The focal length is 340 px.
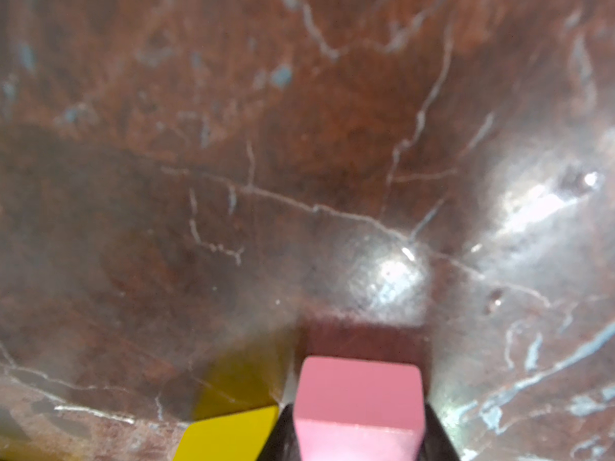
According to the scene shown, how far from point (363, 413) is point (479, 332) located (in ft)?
0.101

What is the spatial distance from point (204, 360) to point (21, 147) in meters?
0.060

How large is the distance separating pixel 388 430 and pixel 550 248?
48mm

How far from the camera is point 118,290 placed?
0.288 ft

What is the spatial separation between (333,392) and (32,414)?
0.121m

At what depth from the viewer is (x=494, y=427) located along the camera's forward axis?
0.094 metres

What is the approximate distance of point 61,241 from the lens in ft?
0.267

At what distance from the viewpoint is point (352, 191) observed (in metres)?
0.059

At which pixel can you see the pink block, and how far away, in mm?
(358, 442), 79 mm

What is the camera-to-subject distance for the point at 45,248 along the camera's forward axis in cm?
8.4

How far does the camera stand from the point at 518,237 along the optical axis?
0.057 meters

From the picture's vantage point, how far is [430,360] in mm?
81

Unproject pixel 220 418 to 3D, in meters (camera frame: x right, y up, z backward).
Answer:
(-0.026, -0.055, -0.116)

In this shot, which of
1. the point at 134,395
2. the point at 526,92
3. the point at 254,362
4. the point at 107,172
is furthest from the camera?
the point at 134,395

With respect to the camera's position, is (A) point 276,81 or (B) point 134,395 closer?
(A) point 276,81

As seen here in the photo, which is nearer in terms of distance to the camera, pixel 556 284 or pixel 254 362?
pixel 556 284

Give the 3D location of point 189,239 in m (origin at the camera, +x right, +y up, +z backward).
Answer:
(-0.023, -0.002, -0.074)

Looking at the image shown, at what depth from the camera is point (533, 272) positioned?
6.0 centimetres
